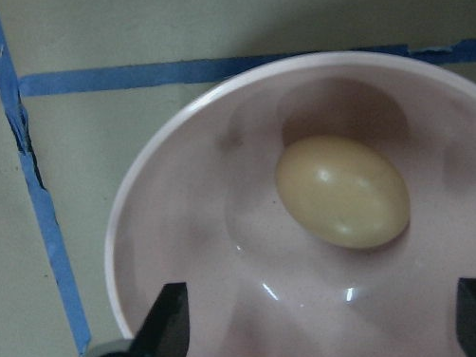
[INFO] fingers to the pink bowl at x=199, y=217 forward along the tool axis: 0.032 meters
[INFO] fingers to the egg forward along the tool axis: 0.012 meters
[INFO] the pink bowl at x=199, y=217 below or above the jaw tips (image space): above
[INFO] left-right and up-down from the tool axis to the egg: 0.010 meters to the right / 0.035 meters up
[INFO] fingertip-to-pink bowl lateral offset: 0.050 meters to the left
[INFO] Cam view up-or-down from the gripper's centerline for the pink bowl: up
